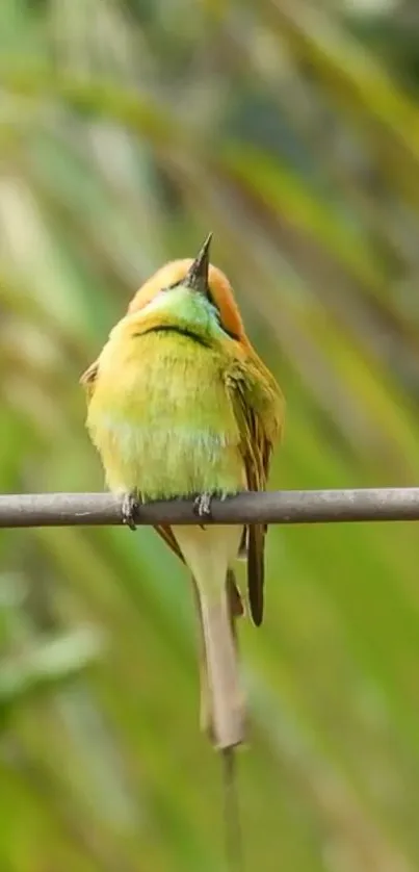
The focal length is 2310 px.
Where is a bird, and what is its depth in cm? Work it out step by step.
Location: (192, 451)
Edges: (167, 263), (234, 746)
Span in the image = √((234 - 167)² + (746 - 263)²) = 488 px
Actual span ≈ 16.5 cm
Depth = focal length × actual span / span in the image = 2310 × 16.5 / 488 = 78.1 cm
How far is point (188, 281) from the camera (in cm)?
79.2
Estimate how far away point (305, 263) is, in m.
1.01
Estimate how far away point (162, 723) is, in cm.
97.0
